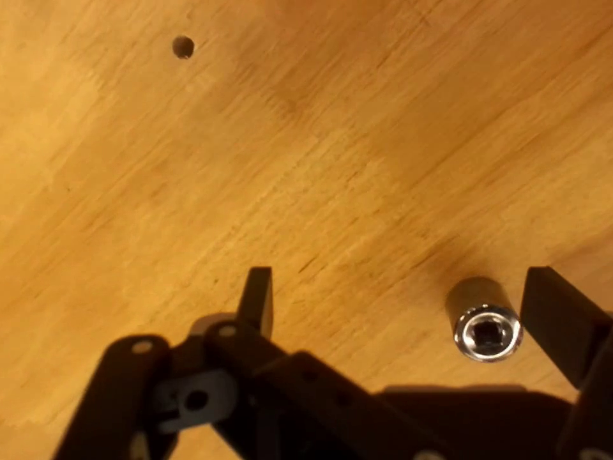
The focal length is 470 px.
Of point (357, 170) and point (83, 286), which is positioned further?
point (83, 286)

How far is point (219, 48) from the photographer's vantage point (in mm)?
200

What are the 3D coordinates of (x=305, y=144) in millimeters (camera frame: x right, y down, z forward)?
(0, -37, 205)

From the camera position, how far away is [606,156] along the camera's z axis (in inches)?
7.24

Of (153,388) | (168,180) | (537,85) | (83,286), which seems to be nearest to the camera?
(153,388)

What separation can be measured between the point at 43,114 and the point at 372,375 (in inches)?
7.96

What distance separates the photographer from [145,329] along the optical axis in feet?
0.820

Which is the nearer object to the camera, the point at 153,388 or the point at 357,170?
the point at 153,388

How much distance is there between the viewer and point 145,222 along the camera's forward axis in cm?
23.1

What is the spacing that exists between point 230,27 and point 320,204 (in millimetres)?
83

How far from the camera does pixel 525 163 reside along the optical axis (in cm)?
19.1

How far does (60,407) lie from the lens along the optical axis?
0.911 ft

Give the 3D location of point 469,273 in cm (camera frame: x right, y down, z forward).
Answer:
(7.3, 2.0, 20.8)

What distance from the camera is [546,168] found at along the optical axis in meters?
0.189

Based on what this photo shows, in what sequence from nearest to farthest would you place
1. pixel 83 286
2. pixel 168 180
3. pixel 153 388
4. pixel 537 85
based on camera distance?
pixel 153 388 → pixel 537 85 → pixel 168 180 → pixel 83 286

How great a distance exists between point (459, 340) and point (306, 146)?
0.341 ft

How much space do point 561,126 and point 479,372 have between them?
0.384ft

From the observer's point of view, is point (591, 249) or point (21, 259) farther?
point (21, 259)

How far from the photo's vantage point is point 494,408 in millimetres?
90

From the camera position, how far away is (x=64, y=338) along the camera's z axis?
262mm

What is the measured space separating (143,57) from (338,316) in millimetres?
147

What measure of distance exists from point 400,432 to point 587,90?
0.165 metres

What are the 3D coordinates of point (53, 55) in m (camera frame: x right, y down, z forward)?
(-0.114, -0.079, 0.215)
